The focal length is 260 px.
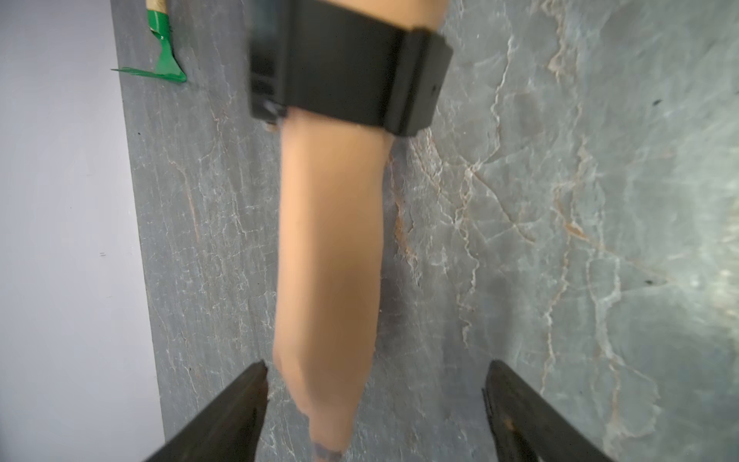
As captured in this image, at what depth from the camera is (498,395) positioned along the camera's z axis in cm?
8.6

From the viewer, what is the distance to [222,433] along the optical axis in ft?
0.218

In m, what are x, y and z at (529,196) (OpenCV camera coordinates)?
(0.075, -0.014, 0.125)

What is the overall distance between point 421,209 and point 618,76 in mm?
98

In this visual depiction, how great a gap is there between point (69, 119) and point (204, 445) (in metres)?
0.510

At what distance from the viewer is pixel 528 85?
119 millimetres

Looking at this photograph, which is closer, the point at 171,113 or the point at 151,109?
the point at 171,113

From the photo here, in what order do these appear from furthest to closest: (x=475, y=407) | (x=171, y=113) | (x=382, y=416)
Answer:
(x=171, y=113)
(x=382, y=416)
(x=475, y=407)

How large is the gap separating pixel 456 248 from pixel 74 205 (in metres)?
0.520

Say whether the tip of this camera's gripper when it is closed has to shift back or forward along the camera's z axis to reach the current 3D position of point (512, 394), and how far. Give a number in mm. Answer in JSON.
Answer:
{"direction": "back", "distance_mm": 18}

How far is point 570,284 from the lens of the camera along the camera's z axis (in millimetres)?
120

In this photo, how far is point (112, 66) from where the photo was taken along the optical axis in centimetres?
37.4

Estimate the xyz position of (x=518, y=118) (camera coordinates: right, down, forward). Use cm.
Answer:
(6.9, -4.9, 12.3)

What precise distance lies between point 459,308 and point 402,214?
6.1 cm

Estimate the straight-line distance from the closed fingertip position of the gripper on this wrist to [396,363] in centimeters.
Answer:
9.3

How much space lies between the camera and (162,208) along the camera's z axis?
1.150ft

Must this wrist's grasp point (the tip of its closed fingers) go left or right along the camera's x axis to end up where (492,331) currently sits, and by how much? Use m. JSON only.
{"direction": "right", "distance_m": 0.065}

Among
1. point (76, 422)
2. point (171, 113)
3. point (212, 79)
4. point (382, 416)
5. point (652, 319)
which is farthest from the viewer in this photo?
point (76, 422)

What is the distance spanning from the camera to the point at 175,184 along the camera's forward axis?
0.321 metres

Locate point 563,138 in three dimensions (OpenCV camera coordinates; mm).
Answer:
(85, -37, 115)

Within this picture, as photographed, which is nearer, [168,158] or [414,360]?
[414,360]

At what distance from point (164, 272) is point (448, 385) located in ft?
1.346

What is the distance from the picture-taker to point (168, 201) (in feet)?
1.105

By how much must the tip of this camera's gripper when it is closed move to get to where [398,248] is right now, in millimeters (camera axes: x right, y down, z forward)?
(17, -38, 70)

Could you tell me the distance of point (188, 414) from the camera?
1.302ft

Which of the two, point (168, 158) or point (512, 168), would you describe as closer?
point (512, 168)

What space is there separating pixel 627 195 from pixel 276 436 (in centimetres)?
34.1
